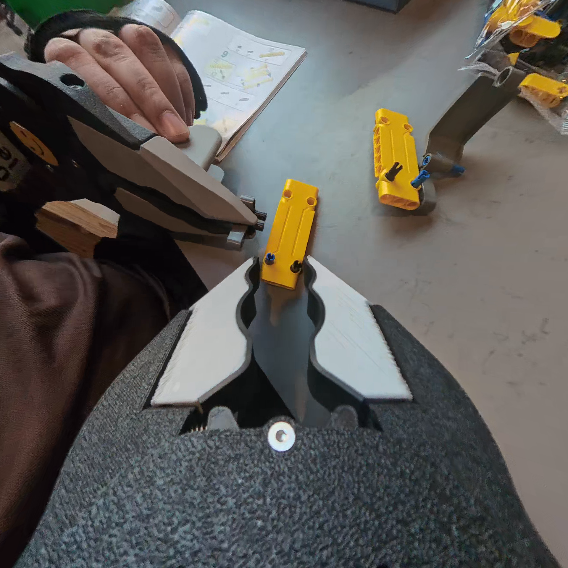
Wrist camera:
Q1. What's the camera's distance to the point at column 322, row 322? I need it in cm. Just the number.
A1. 9.4

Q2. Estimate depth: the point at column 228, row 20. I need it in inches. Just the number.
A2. 10.3

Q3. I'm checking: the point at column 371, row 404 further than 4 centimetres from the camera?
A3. Yes

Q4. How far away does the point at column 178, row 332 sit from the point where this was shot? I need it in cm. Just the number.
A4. 8.3

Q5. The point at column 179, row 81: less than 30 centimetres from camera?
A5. Yes

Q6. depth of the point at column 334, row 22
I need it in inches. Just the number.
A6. 8.3

